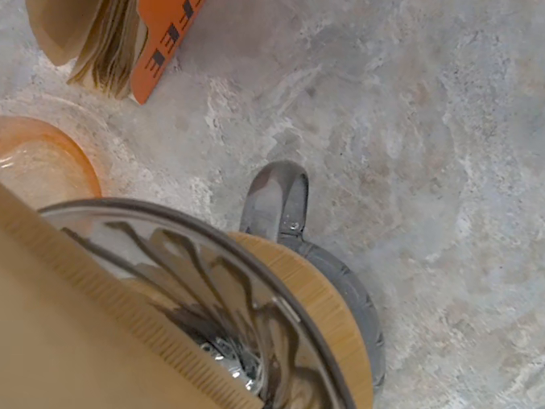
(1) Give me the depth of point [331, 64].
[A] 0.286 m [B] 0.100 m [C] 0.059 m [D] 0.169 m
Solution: A
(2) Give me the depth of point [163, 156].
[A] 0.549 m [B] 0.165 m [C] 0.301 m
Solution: C
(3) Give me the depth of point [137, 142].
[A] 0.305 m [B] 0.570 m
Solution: A
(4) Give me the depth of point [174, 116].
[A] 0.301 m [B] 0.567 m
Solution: A
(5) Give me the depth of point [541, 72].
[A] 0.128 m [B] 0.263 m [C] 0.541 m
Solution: B
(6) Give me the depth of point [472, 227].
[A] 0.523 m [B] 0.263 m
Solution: B
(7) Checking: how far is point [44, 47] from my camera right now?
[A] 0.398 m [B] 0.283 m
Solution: B
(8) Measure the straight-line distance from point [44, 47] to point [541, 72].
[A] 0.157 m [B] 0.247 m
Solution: B
